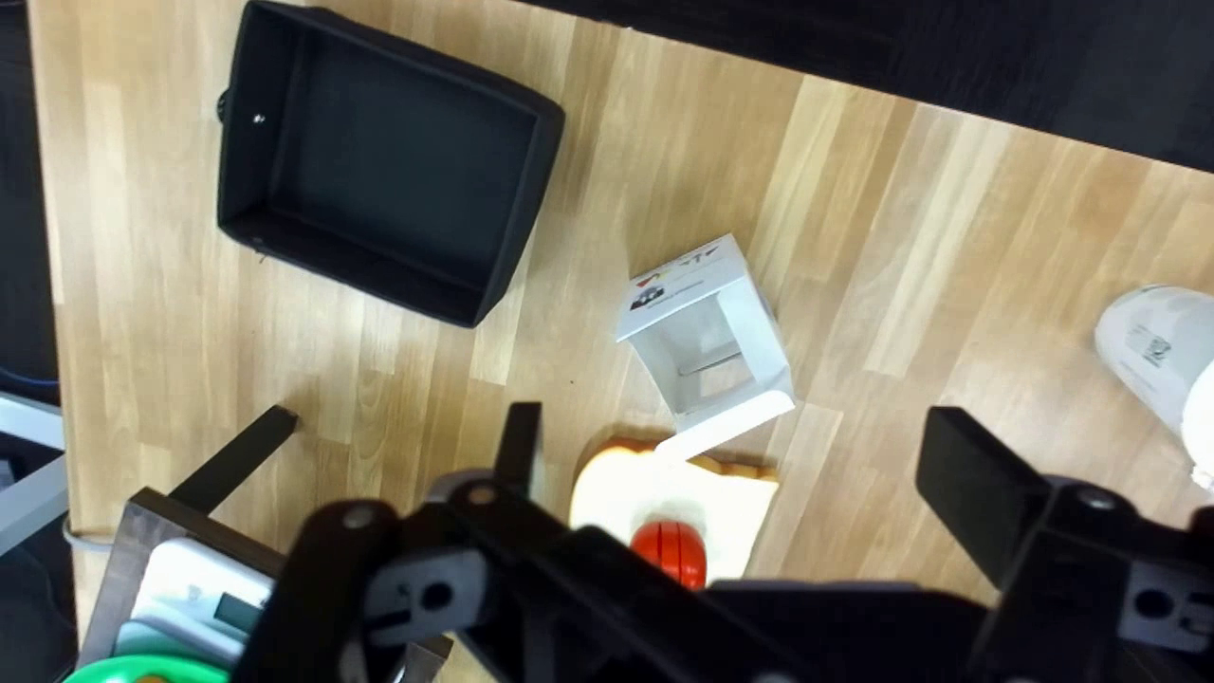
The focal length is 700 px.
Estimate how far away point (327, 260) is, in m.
0.42
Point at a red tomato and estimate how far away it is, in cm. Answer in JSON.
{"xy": [668, 544], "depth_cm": 45.9}
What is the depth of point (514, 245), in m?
0.41
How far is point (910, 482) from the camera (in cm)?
48.4
